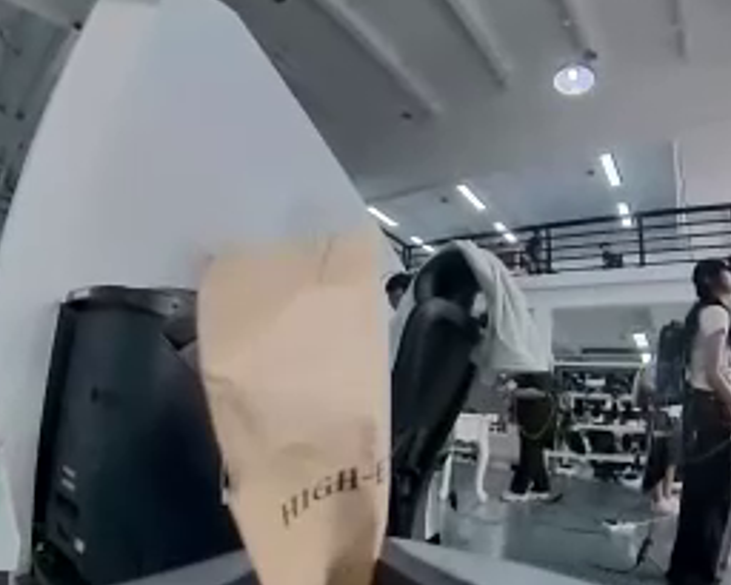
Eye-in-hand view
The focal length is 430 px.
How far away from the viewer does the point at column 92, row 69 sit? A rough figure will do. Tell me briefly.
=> Roughly 5 ft from the viewpoint.
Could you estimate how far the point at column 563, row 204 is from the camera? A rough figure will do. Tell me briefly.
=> Approximately 23 ft.
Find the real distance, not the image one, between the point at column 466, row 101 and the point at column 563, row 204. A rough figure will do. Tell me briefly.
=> Just about 8 ft.
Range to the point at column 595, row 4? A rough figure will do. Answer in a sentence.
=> The point at column 595, row 4 sits about 15 ft away.
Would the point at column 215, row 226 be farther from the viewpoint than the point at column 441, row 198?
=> nope
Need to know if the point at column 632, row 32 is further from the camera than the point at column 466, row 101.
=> nope
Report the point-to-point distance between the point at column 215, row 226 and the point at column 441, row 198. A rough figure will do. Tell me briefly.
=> Somewhere around 19 ft.
